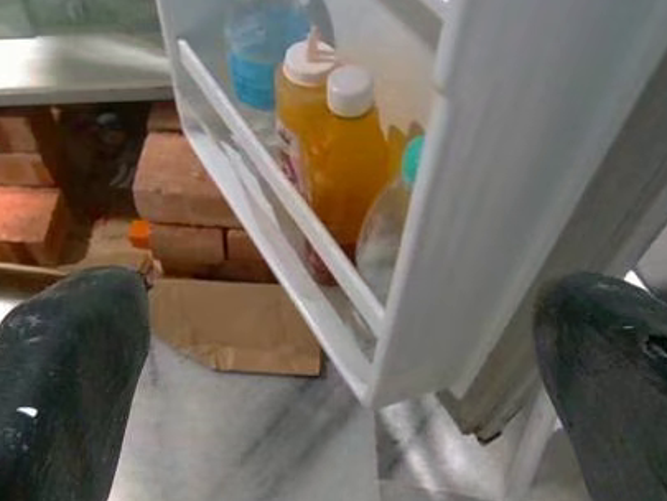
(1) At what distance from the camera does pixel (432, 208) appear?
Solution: That's 28.1 centimetres.
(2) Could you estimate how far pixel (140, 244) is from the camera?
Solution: Looks like 91.6 centimetres.
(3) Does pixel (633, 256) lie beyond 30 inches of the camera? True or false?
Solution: false
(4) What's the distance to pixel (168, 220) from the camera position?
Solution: It's about 78.6 centimetres away.
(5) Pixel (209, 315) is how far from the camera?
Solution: Somewhere near 83.2 centimetres.
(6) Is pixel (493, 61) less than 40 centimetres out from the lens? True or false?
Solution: true
